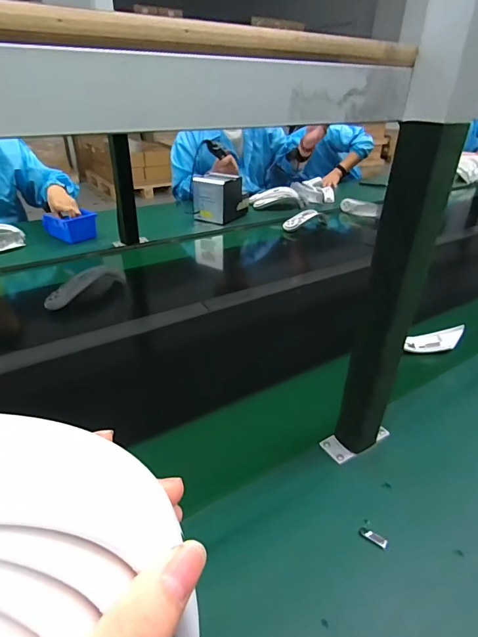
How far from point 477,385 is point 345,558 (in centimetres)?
44.3

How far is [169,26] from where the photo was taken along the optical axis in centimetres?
21.5

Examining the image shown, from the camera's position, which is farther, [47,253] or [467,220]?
[467,220]

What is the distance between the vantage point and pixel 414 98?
1.090 feet

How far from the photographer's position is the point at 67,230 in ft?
3.826

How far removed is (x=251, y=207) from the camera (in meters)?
1.569

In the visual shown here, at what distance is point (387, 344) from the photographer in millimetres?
443

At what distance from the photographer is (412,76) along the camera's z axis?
328 mm

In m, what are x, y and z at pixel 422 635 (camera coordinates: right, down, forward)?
(0.170, 0.294, 0.363)

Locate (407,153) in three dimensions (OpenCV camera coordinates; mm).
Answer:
(152, -149, 353)

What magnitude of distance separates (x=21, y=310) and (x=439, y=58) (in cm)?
164.5

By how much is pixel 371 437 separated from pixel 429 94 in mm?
409

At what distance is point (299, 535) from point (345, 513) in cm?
6.6

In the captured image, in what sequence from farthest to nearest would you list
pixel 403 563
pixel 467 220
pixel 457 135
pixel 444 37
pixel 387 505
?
pixel 467 220 → pixel 387 505 → pixel 403 563 → pixel 457 135 → pixel 444 37

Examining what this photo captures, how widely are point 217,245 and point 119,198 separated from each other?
16.81 inches

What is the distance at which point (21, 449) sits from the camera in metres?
0.121

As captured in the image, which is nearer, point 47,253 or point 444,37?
point 444,37

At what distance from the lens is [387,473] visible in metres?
0.510

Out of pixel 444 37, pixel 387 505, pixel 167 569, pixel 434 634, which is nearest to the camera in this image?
pixel 167 569

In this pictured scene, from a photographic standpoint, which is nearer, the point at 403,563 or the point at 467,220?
the point at 403,563

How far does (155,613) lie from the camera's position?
0.360 feet

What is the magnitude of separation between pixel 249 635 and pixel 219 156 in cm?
144.0

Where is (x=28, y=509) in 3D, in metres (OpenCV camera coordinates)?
(-0.058, 0.053, 0.107)
